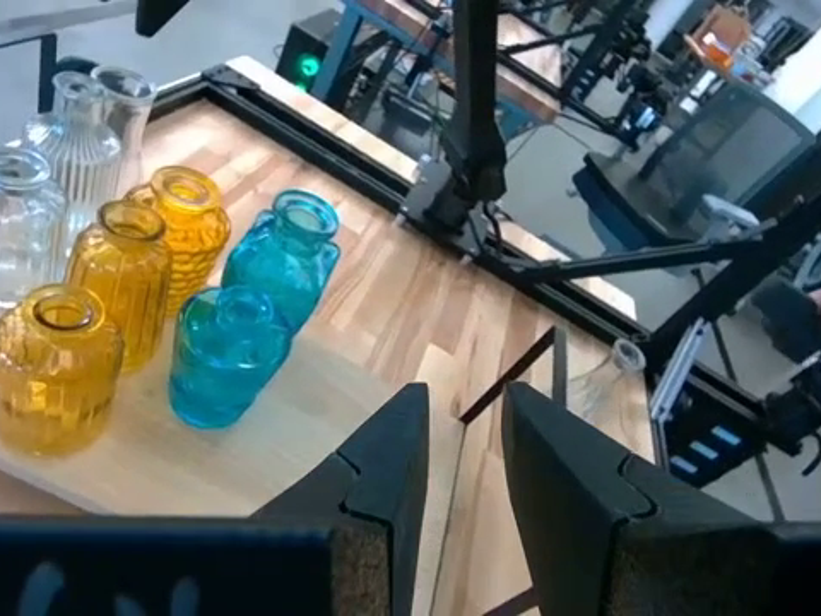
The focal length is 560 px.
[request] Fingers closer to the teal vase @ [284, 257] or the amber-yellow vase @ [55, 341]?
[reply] the amber-yellow vase
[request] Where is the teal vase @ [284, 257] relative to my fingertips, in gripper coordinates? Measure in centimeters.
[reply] left 10.3 centimetres / down 3.6 centimetres / forward 26.2 centimetres
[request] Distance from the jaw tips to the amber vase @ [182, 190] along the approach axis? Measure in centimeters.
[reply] 27.9 centimetres
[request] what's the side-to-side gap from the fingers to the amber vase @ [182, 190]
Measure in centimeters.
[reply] left 17.3 centimetres
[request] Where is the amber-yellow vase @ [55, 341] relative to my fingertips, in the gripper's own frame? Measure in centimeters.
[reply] left 18.9 centimetres / down 4.9 centimetres / forward 14.9 centimetres
